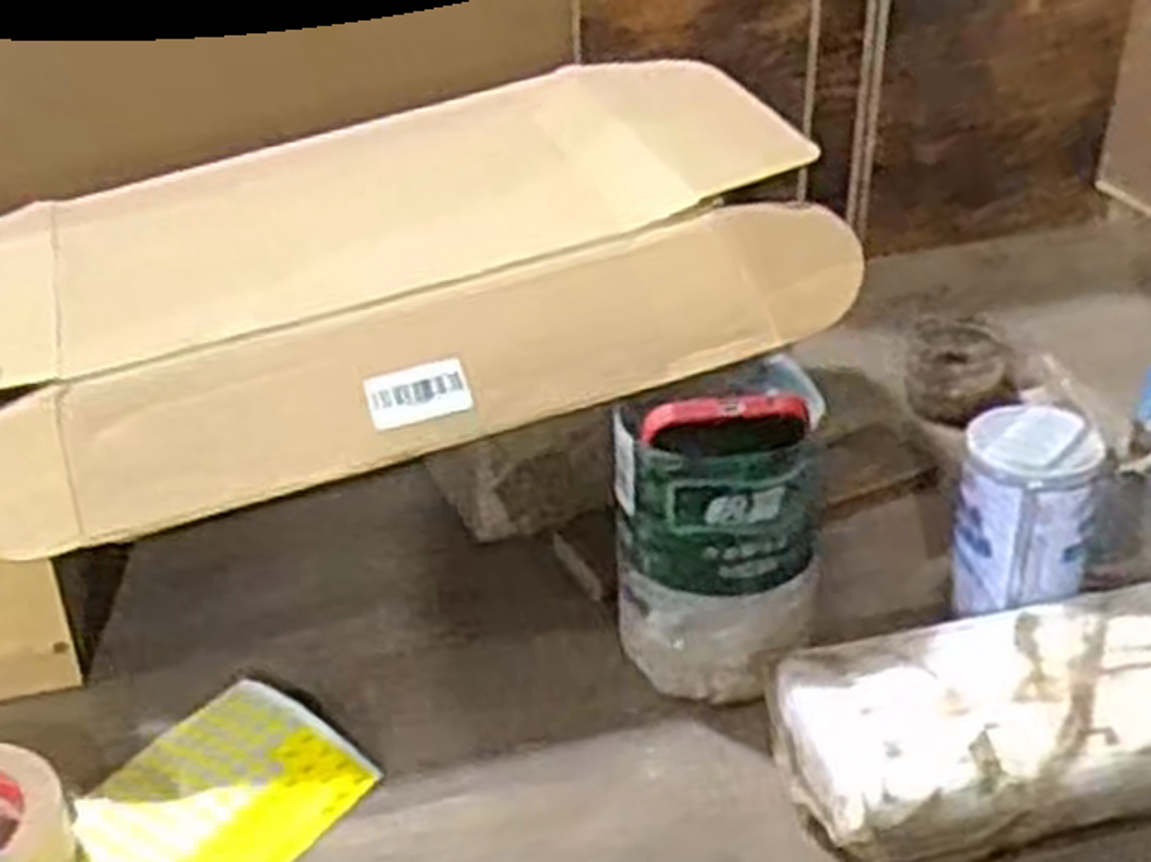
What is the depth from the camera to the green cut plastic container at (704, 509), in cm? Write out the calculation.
Edge pixels: (717, 373), (717, 705)
Actual size across the line of sight ≈ 17.0 cm
Size in the image = 705 - 373 = 332 px
Focal length ≈ 1430 px
Distance from the camera = focal length · actual size / size in the image = 1430 · 17.0 / 332 = 73.2 cm
